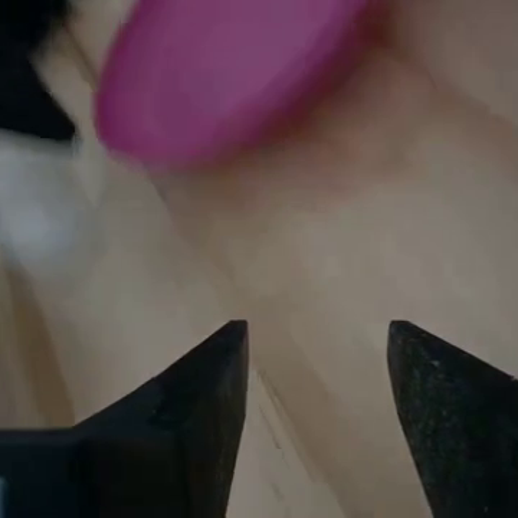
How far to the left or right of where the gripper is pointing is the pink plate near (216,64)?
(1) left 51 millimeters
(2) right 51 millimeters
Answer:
1
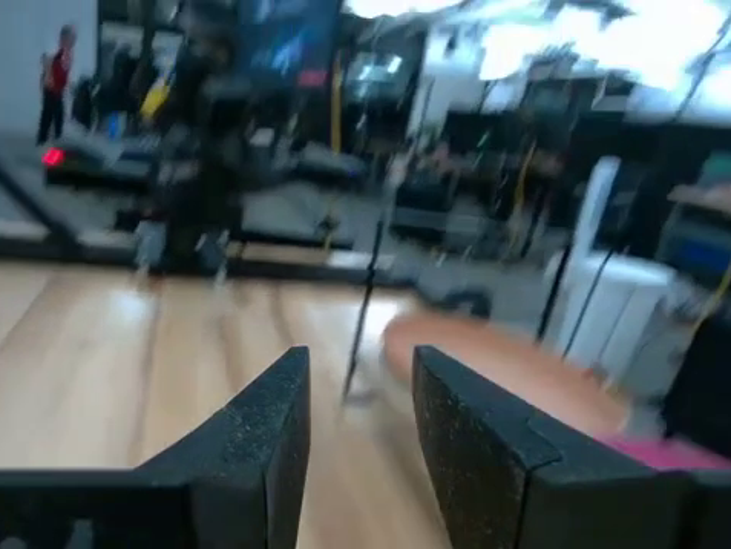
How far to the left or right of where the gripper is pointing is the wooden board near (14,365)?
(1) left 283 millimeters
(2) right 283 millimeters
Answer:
1
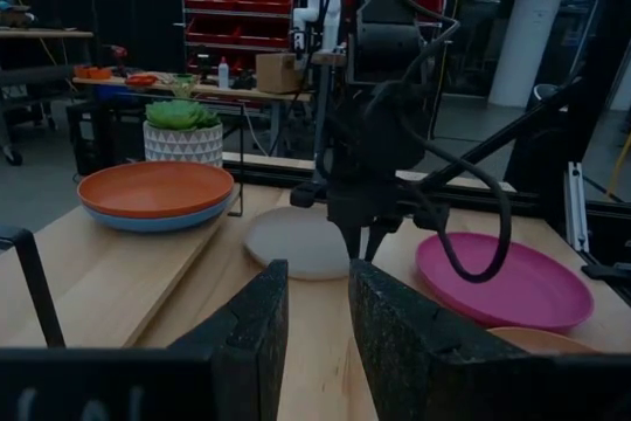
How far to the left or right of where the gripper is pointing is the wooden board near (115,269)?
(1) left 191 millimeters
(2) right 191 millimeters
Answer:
1
